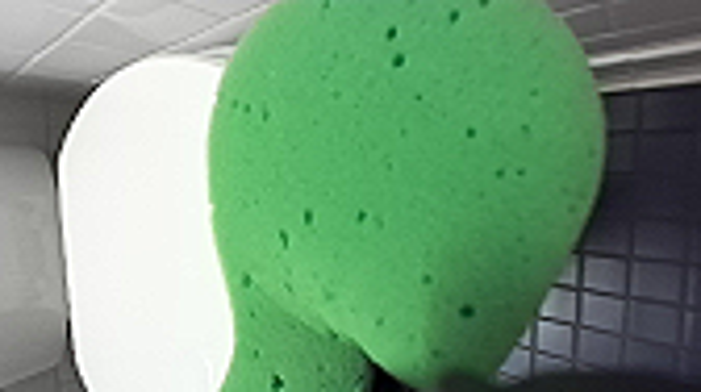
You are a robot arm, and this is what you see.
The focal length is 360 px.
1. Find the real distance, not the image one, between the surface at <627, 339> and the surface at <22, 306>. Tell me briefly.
Looks like 77.8 cm.
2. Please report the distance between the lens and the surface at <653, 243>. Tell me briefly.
Looks like 42.7 cm.
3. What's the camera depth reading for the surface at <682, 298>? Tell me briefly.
Looks like 41.4 cm.
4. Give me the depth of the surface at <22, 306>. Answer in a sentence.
I'd estimate 47.8 cm.
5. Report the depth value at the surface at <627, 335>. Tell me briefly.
Around 44.7 cm.
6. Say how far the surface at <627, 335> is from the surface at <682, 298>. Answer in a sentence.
My estimate is 7.4 cm.
